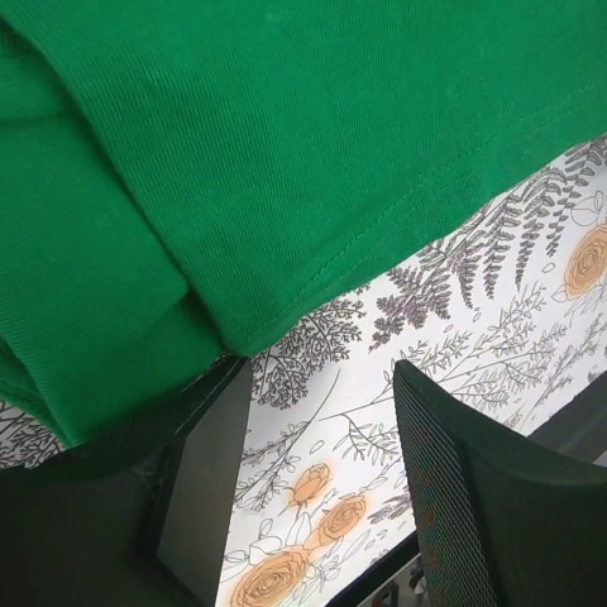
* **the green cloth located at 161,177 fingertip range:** 8 cm
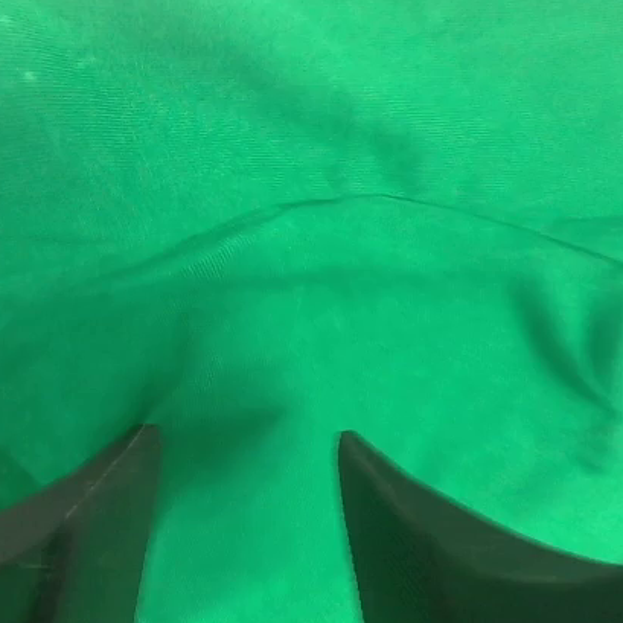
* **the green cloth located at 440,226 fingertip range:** 8 cm
